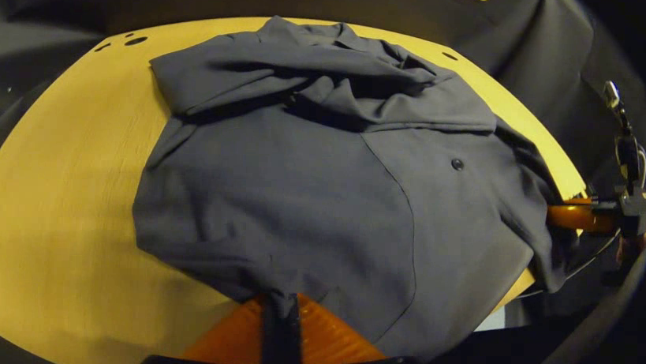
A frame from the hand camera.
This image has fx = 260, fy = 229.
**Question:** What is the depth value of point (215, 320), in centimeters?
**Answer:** Approximately 10.7 centimeters.

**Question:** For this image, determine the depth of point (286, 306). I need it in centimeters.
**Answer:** Estimated at 11.1 centimeters.

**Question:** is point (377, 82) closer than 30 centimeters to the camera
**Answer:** Yes.

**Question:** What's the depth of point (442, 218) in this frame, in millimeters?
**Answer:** The depth is 186 millimeters.

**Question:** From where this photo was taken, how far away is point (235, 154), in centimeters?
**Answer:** Close to 18.6 centimeters.

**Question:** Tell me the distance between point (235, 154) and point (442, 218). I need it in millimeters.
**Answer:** 174 millimeters or so.

